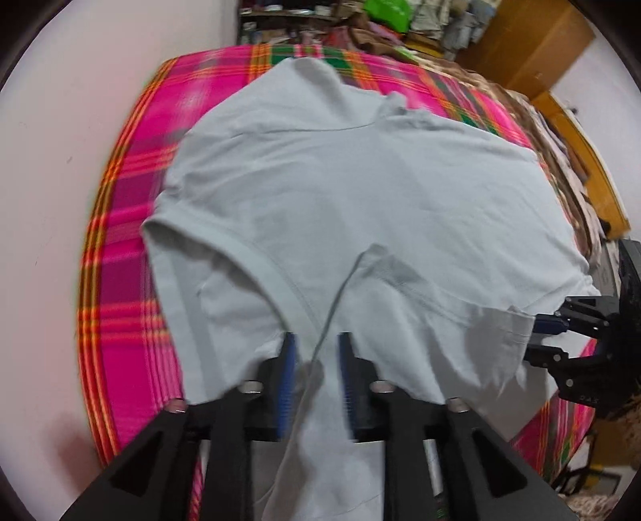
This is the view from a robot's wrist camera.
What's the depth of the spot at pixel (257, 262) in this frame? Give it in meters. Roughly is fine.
0.14
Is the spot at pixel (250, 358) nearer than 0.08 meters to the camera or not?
no
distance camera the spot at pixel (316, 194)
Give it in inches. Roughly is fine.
7
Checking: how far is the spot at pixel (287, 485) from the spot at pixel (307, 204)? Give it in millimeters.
179
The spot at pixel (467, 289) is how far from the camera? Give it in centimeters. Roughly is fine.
17
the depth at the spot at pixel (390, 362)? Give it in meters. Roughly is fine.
0.14
